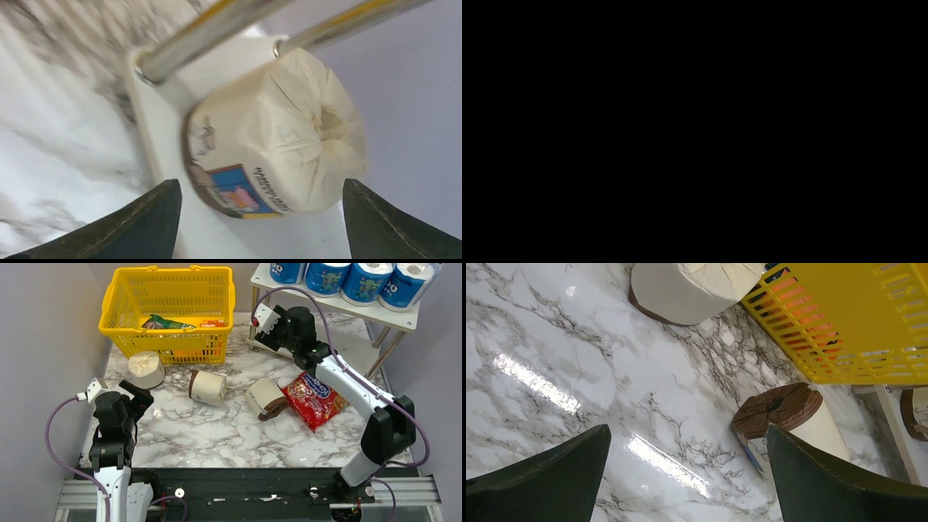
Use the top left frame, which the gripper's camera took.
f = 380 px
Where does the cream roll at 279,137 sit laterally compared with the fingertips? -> 0.9 centimeters to the right
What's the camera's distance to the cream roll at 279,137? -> 24.6 centimeters
